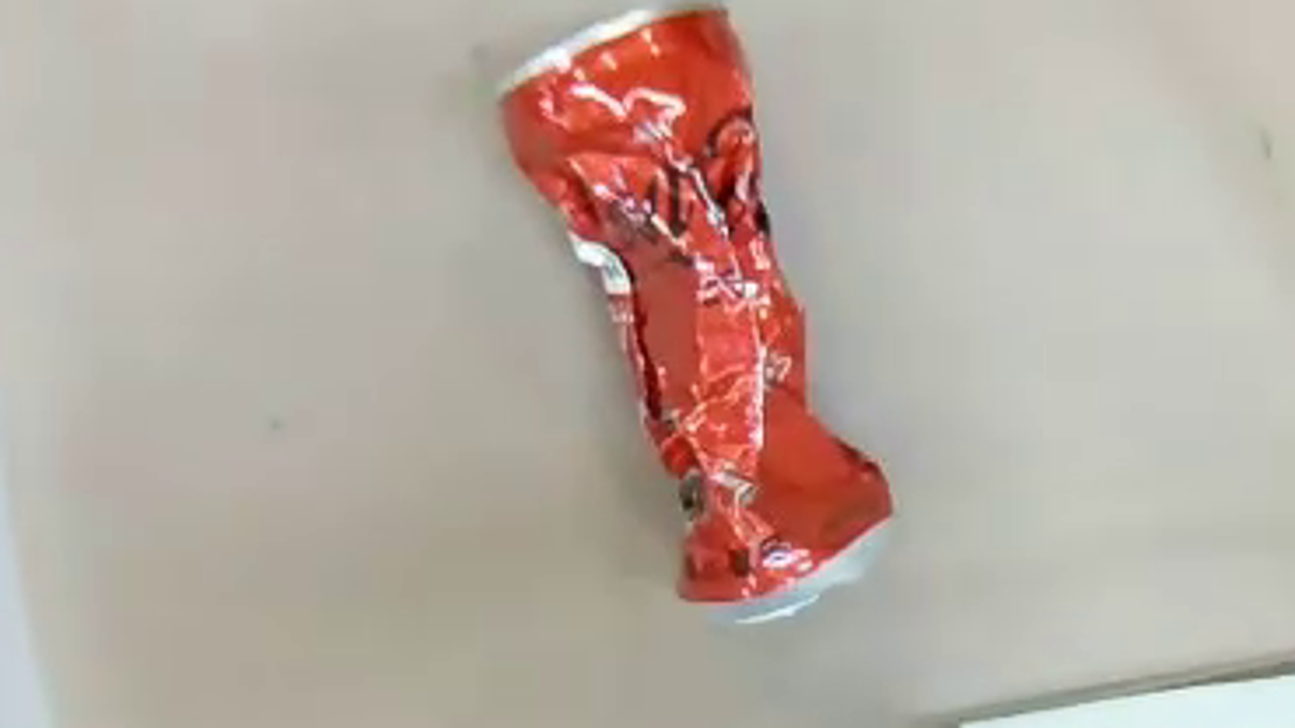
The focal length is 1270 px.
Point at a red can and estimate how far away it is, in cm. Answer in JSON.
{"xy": [701, 316], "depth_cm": 24.4}
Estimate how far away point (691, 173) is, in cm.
23.3
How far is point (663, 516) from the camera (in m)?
0.295
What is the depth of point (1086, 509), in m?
0.311
